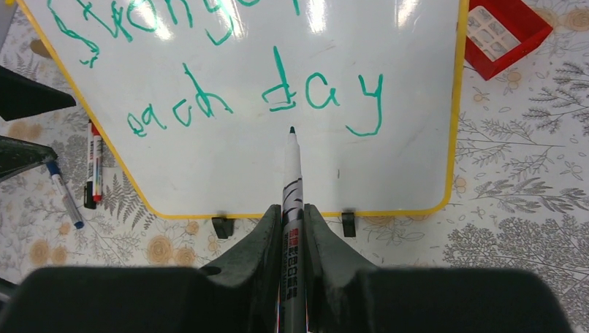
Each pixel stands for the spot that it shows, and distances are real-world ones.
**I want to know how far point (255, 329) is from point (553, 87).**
0.405 m

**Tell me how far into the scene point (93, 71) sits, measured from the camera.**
0.297 m

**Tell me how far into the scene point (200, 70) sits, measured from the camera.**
0.276 m

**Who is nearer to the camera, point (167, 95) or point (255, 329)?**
Point (255, 329)

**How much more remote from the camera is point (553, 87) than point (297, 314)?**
0.234 m

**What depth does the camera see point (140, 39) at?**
0.269 m

